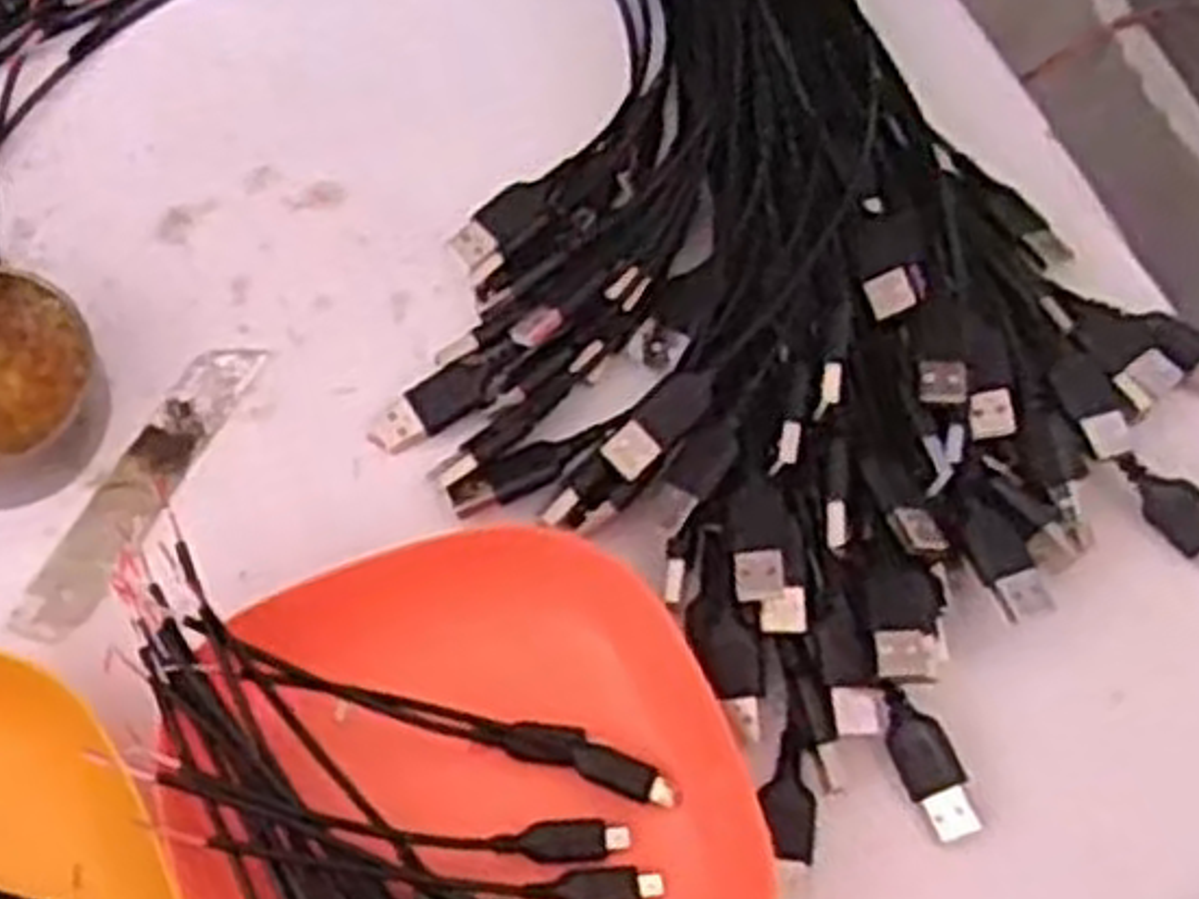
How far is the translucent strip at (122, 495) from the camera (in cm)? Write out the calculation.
Edge pixels: (237, 347), (34, 641)
Physical size ≈ 10.3 cm
Size in pixels = √((237 − 34)² + (641 − 347)²) = 357 px
Focal length ≈ 1490 px
Depth = focal length × physical size ÷ size in pixels = 1490 × 10.3 ÷ 357 = 43.0 cm
